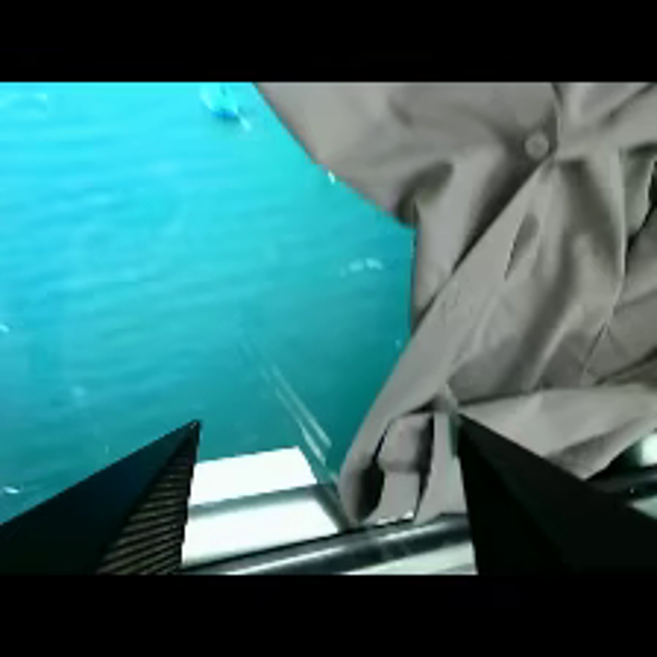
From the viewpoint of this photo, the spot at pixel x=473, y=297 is 0.34 m away.
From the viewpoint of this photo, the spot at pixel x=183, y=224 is 0.29 m away.
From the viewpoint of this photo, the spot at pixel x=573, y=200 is 0.35 m away.
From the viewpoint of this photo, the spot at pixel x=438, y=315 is 0.33 m away.
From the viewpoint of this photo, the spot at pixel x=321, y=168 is 0.30 m away.
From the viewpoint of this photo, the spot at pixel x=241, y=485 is 0.34 m away.
